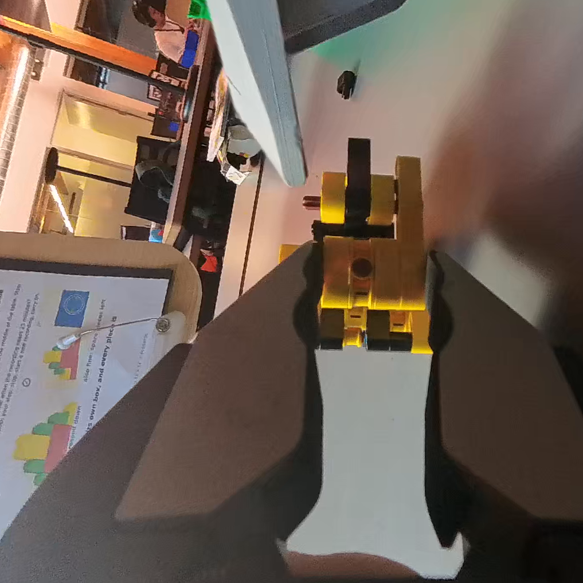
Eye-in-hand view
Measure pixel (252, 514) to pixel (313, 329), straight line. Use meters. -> ~0.056 meters.
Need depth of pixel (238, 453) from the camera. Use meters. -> ~0.074 meters.
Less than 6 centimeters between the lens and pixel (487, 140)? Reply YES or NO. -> NO.
